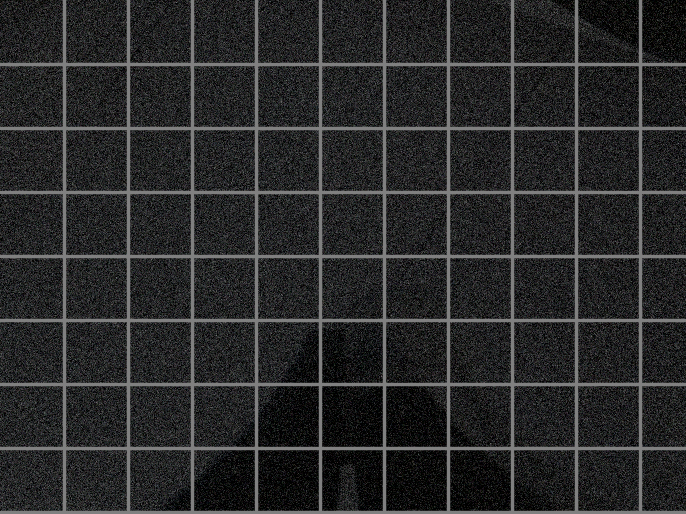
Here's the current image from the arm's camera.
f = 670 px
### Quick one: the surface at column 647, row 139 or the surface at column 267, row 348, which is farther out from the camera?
the surface at column 267, row 348

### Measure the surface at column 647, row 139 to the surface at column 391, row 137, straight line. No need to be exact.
approximately 188 millimeters

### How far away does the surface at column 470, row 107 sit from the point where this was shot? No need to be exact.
approximately 511 millimeters

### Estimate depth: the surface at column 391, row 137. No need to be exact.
approximately 531 millimeters

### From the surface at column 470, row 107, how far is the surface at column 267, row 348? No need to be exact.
approximately 246 millimeters

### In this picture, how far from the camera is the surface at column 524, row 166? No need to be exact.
approximately 485 millimeters

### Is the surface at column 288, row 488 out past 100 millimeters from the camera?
no

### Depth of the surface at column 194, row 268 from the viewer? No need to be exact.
approximately 569 millimeters

